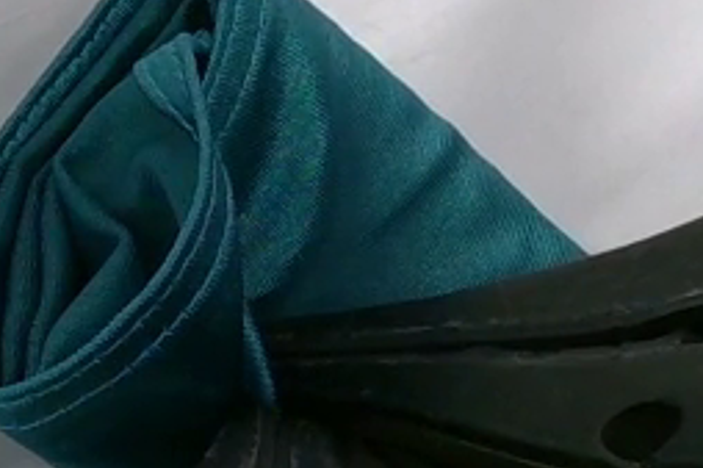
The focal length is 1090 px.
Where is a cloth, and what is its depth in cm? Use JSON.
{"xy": [214, 173], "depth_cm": 13.9}
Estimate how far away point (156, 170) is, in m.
0.148
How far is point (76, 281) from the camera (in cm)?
14.8
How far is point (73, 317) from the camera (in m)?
0.141
